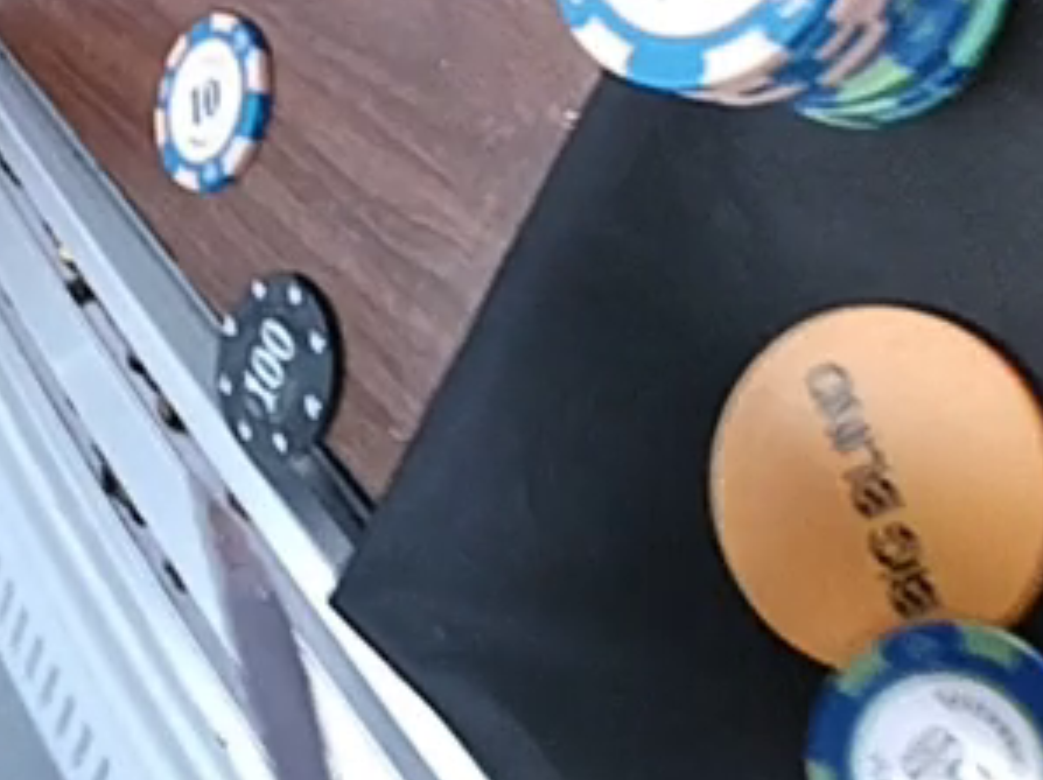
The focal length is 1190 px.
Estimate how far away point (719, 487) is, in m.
0.163
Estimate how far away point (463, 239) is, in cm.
20.3
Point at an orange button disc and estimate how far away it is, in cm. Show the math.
Position in the image: (887, 463)
Edge pixels: (844, 308), (919, 621)
Size in pixels = sqrt((919 - 844)^2 + (621 - 308)^2) = 322 px
Real size ≈ 4.2 cm
Depth = focal length * real size / size in pixels = 1190 * 4.2 / 322 = 15.5 cm
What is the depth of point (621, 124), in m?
0.168
